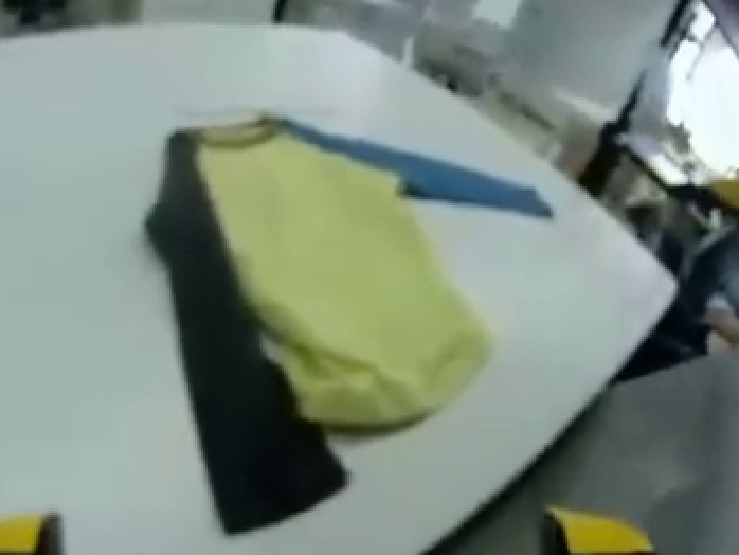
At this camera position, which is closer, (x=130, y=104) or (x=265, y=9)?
(x=130, y=104)

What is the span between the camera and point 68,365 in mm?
248

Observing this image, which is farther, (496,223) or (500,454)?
(496,223)

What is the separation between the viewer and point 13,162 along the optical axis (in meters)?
0.378

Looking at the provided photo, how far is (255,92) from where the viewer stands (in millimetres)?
685

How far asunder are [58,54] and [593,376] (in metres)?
1.017

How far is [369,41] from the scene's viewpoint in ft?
7.991

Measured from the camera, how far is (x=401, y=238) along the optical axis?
46.9 centimetres

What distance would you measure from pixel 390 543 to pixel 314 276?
8.72 inches

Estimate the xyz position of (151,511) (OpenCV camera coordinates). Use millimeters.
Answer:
(-119, 129, 204)

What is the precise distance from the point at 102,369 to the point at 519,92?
544.4cm

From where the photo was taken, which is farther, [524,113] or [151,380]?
[524,113]

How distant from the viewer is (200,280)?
324 millimetres

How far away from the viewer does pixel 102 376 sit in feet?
0.831

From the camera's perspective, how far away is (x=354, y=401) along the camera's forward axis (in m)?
0.286

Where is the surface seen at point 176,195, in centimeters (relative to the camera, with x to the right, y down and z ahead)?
(-17.4, -7.9, 38.3)

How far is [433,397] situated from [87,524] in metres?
0.254

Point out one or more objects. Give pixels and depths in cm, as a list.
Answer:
- blue sleeve (420, 174): 62.1 cm
- dark sleeve (229, 365): 28.8 cm
